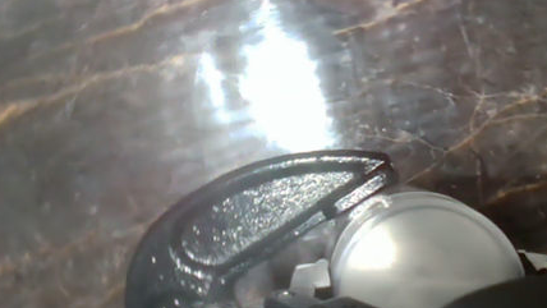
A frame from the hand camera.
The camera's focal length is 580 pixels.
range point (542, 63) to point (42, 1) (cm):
24
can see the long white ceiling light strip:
0
